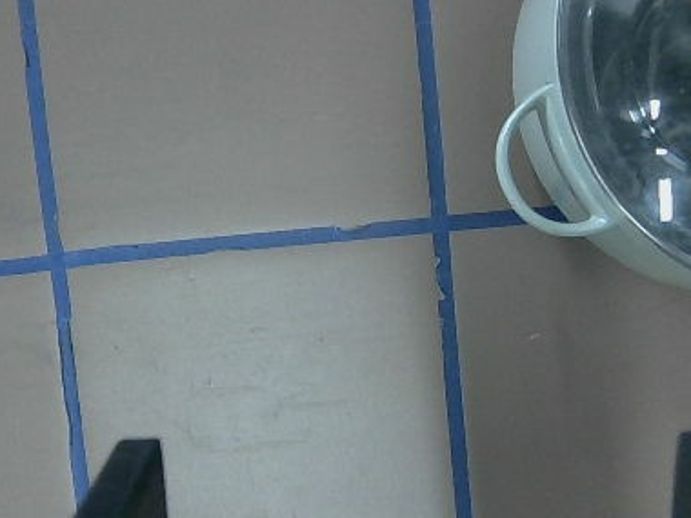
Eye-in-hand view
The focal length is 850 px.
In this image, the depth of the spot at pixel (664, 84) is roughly 44.6 centimeters.
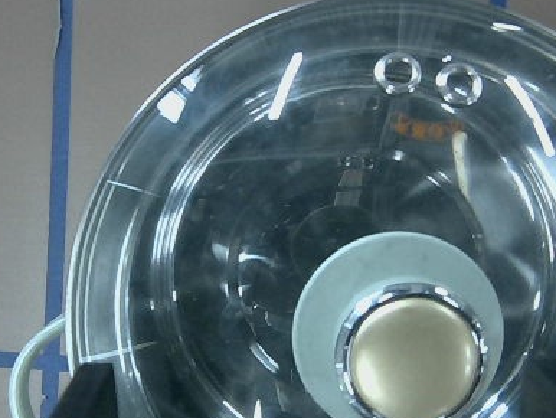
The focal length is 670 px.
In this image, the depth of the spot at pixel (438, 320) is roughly 19.3 centimeters.
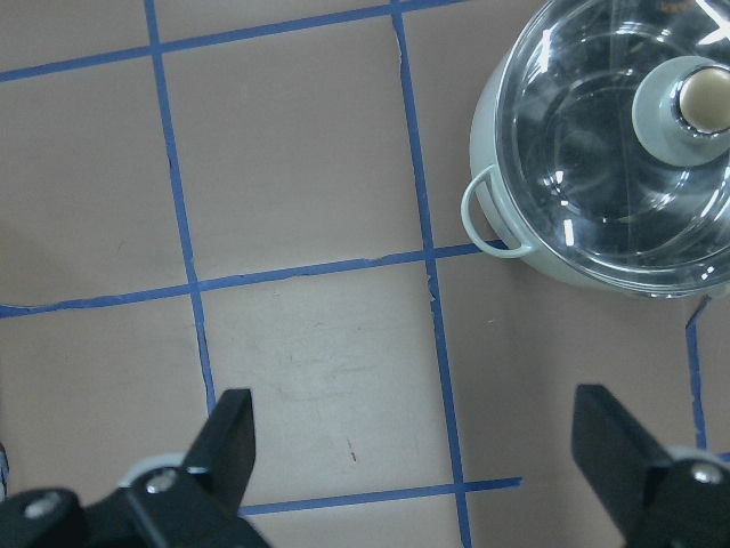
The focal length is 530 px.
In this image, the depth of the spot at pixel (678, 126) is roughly 32.0 centimeters.
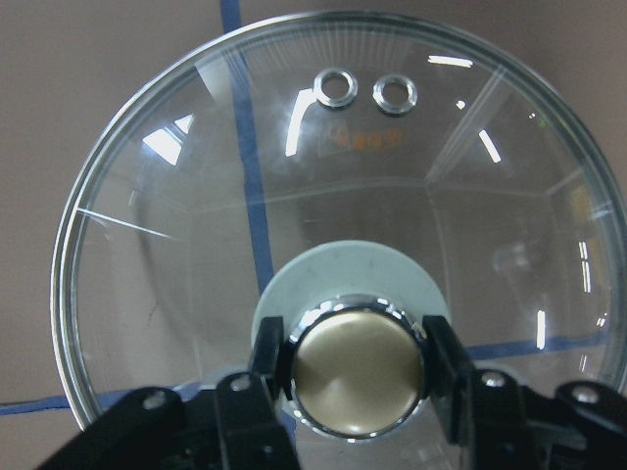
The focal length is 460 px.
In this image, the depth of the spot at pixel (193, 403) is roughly 11.0 centimeters.
